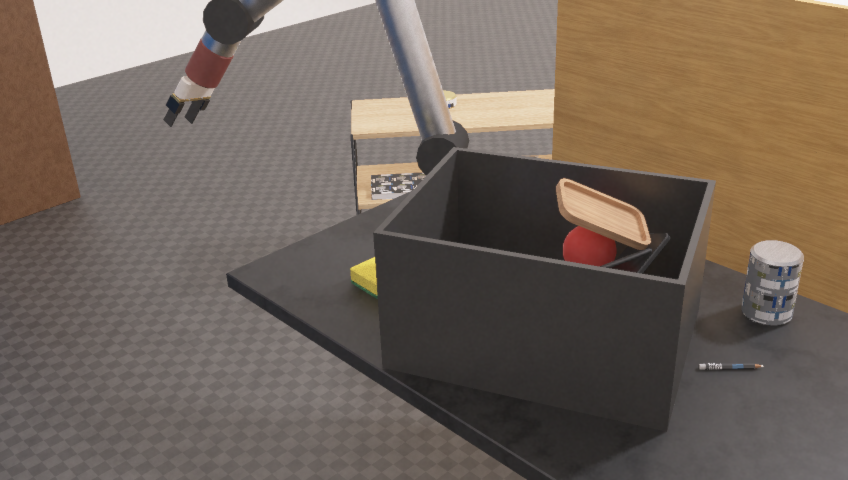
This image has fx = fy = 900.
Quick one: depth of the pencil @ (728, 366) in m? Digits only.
1.26
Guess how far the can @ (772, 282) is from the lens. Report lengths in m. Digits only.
1.31
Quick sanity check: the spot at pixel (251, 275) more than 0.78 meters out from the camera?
yes
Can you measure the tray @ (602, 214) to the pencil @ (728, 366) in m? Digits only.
0.27
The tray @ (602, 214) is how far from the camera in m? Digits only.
1.28
